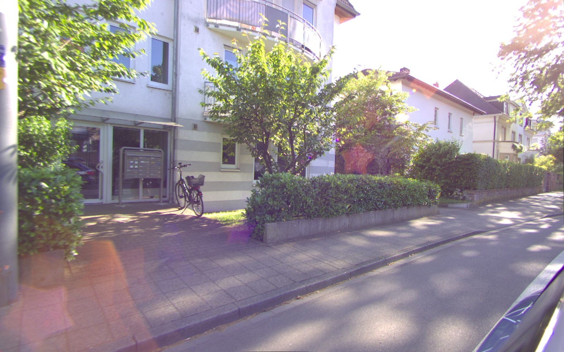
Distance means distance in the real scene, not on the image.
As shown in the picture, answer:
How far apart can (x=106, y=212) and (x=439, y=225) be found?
8.44 metres

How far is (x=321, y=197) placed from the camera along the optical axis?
20.4 feet

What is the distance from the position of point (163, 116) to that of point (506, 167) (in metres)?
16.9

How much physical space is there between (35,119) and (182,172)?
304 centimetres

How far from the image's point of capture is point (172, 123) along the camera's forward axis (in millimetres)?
8178

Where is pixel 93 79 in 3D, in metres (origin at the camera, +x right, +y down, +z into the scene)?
(-2.33, -1.13, 3.68)

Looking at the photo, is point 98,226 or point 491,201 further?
point 491,201

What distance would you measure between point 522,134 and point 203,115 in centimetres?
4723

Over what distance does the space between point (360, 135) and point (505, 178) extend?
26.1 feet

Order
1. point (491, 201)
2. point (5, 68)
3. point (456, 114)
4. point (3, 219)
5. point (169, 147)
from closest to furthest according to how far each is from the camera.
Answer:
1. point (3, 219)
2. point (5, 68)
3. point (169, 147)
4. point (491, 201)
5. point (456, 114)

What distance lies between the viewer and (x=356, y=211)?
708cm

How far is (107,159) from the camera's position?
7.83 metres

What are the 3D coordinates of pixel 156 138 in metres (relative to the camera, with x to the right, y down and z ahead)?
(-4.32, -1.19, 10.32)

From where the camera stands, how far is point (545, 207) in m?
13.5

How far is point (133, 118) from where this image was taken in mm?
8089

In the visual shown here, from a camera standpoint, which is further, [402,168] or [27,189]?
[402,168]

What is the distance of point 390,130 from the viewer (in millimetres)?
16533

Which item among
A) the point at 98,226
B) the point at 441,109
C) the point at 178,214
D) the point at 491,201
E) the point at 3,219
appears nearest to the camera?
the point at 3,219

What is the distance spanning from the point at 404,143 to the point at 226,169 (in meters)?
10.8

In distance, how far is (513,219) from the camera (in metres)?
9.98

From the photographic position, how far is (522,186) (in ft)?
61.3

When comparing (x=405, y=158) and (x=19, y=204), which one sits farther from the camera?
(x=405, y=158)

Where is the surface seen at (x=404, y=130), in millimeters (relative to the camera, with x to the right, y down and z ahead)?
(7068, -2264, 16250)
